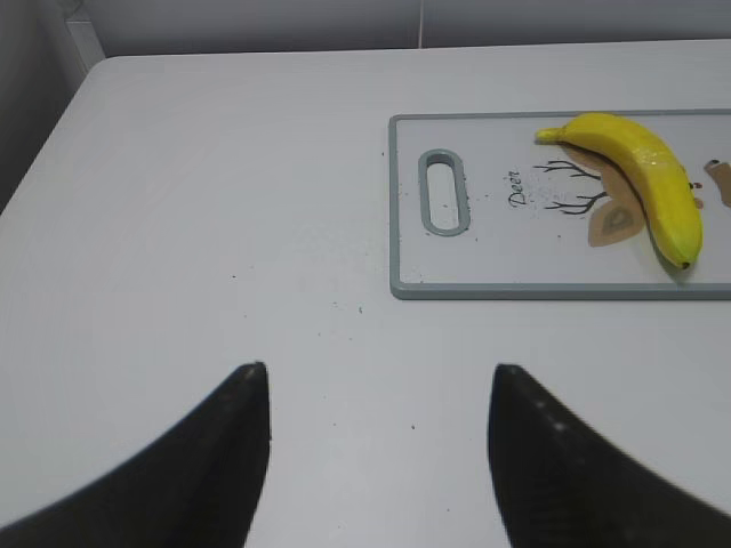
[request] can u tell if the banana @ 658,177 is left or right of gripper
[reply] right
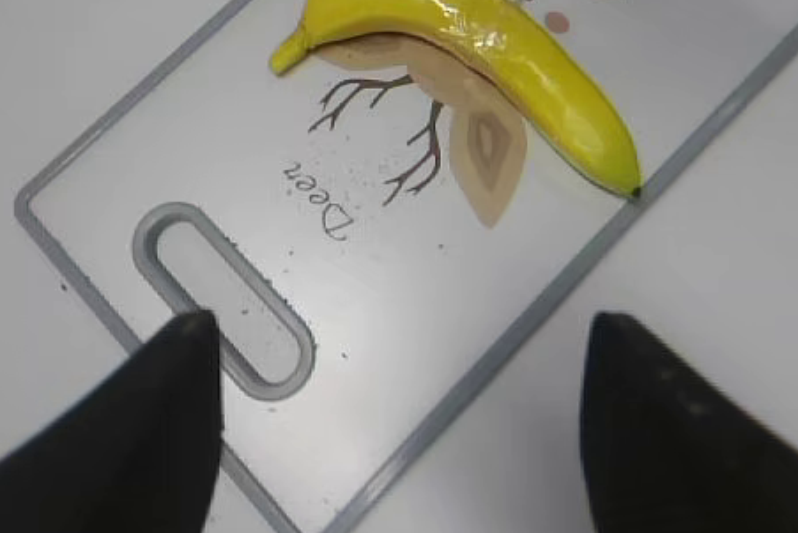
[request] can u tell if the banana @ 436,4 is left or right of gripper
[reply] right
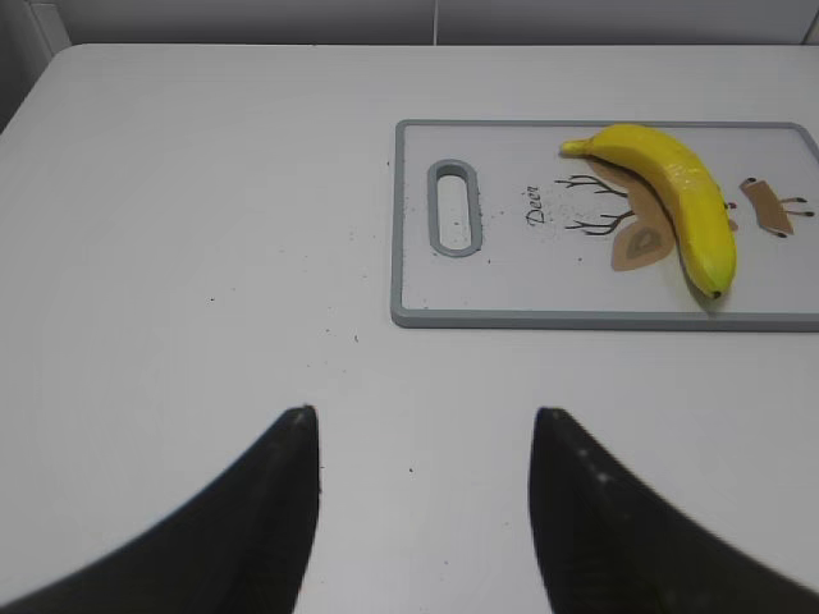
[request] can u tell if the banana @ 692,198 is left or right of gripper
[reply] right
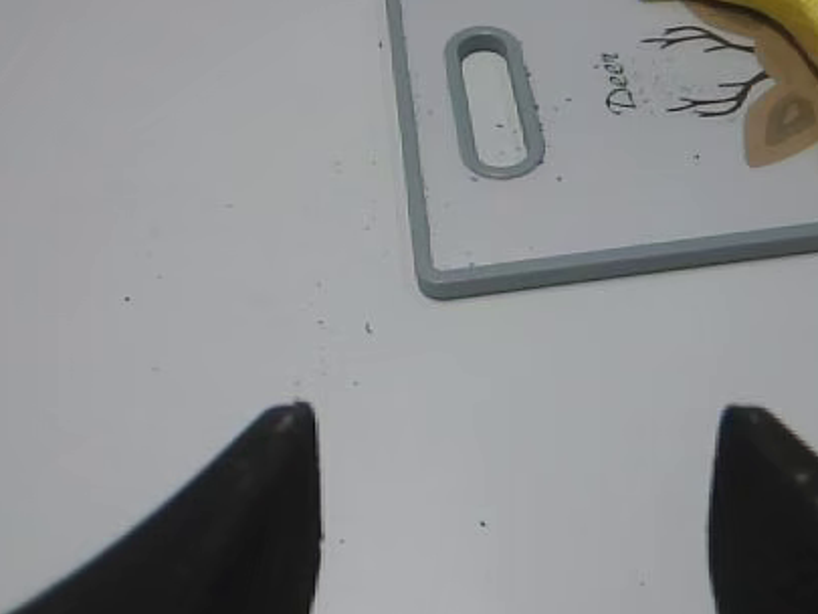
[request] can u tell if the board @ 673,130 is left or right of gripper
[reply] right
